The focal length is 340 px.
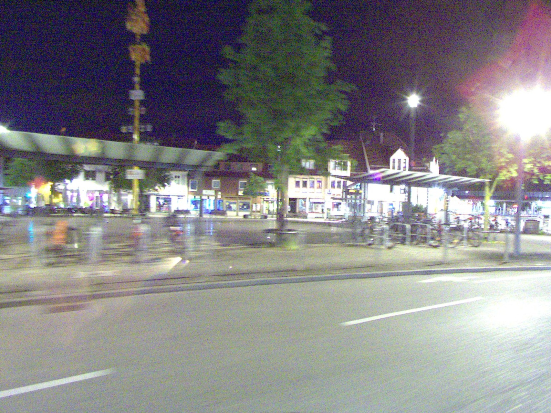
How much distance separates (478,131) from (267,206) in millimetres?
38941

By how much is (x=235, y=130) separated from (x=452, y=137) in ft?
39.7

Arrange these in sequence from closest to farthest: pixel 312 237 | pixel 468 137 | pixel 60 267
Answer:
pixel 60 267 < pixel 312 237 < pixel 468 137

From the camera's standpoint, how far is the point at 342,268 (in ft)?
24.7

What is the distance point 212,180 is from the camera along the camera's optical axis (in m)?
51.9

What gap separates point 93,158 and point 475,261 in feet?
33.0

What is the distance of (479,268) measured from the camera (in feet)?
26.8

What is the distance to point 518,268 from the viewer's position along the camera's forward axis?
831 cm

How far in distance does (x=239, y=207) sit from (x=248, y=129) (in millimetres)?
42118

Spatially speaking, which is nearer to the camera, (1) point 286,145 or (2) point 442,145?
(1) point 286,145

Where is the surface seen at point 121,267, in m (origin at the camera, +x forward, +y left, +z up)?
(7.31, 3.24, -1.24)

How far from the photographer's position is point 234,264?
7692 millimetres

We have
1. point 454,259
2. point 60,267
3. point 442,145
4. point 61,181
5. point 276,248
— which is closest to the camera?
point 60,267

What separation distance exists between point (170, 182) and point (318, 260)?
46.5m

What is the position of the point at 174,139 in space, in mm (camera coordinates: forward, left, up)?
(55425, 16142, 10313)

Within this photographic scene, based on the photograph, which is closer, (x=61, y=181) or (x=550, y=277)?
(x=550, y=277)

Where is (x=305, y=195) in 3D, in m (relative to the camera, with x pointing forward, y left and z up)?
(52.03, -4.61, 1.67)

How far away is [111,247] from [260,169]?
141 feet

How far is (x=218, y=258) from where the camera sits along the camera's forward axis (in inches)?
327

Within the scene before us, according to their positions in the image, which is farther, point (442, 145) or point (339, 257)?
point (442, 145)

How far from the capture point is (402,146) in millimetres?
54677

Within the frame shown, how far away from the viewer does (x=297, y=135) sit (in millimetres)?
10277

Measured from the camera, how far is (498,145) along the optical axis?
13758mm
